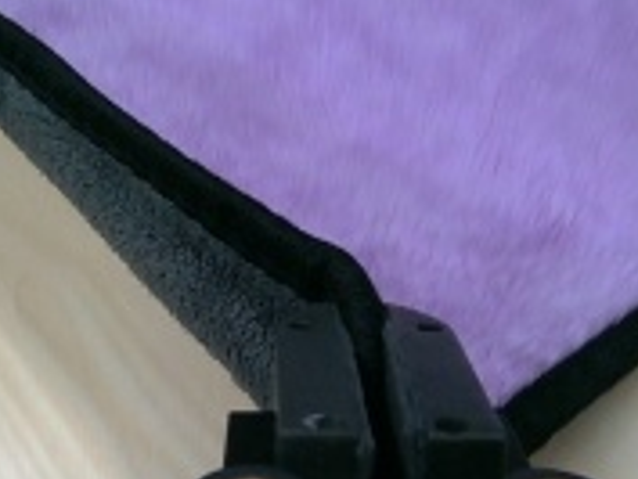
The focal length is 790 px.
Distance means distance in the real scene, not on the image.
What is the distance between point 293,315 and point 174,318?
7.8cm

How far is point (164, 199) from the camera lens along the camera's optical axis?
0.17 m

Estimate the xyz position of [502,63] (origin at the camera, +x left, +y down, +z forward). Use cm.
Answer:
(-4.9, -4.7, 21.8)

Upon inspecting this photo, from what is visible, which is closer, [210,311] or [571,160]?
[210,311]

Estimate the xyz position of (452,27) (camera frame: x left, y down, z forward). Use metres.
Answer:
(-0.037, -0.059, 0.227)

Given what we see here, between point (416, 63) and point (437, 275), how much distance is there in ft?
0.23

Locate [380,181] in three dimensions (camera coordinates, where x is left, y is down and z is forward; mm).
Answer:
(-15, -14, 196)

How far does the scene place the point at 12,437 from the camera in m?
0.16

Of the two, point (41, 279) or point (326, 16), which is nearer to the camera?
point (41, 279)

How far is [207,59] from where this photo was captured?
22.6cm

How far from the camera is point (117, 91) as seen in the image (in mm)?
218

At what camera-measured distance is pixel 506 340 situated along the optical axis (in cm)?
16.6

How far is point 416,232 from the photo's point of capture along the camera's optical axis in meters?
0.19

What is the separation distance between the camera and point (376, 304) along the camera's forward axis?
0.384 ft

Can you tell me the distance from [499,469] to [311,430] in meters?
0.02

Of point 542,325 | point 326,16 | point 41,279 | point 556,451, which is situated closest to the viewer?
point 556,451

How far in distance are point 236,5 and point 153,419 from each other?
0.13 metres

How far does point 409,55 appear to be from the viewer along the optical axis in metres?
0.22

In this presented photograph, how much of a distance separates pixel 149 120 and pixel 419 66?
74mm

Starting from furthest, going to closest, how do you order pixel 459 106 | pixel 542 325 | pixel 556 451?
pixel 459 106
pixel 542 325
pixel 556 451

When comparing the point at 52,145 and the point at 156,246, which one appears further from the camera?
the point at 52,145

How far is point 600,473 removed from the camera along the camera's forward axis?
5.79 inches

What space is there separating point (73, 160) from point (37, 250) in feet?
0.08
